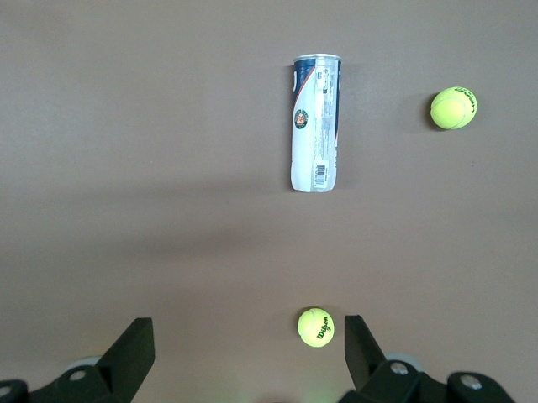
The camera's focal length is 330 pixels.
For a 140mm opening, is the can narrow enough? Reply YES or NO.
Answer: YES
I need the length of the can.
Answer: 209mm
